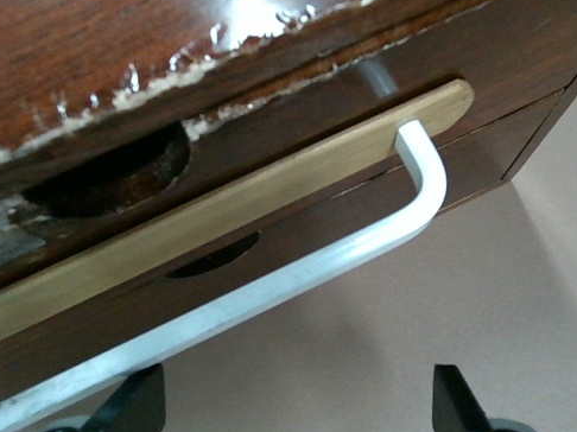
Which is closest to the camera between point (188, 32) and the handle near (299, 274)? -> Point (188, 32).
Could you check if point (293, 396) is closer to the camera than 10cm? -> No.
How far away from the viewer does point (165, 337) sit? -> 13.1cm.
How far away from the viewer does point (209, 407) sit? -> 27.1cm.
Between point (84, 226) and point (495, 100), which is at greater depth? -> Point (495, 100).
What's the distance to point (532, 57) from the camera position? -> 14.3cm.
